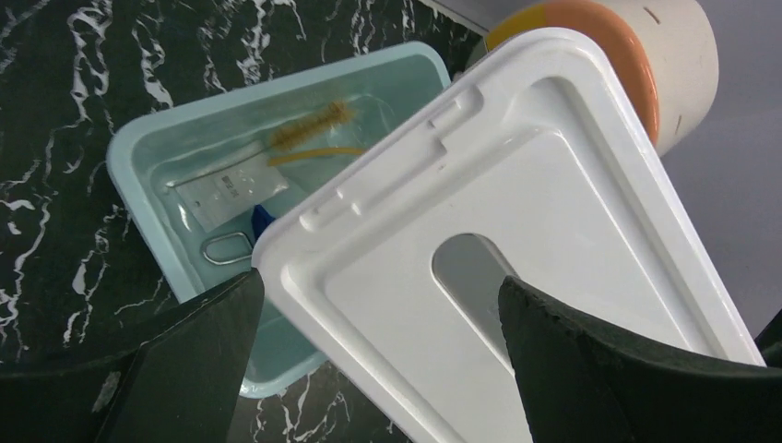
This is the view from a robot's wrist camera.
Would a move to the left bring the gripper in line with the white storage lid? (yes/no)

no

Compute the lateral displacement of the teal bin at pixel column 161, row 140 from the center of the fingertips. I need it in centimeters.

left: 15.2

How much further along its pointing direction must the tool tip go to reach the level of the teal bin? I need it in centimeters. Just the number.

13.9

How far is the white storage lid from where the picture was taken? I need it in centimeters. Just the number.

19.1

